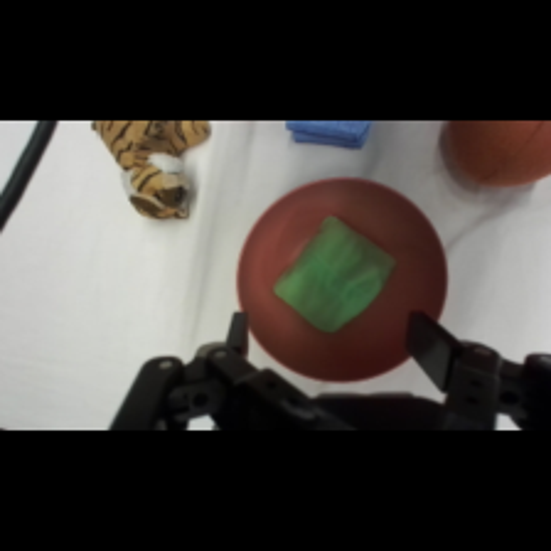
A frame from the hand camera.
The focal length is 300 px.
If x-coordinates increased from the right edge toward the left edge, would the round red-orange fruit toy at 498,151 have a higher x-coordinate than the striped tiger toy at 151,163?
No.
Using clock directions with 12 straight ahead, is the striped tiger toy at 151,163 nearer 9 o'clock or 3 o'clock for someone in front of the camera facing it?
3 o'clock.
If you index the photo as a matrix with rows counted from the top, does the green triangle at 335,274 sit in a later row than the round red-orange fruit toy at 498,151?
Yes.
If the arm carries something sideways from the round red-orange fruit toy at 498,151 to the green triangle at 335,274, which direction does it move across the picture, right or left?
Left.
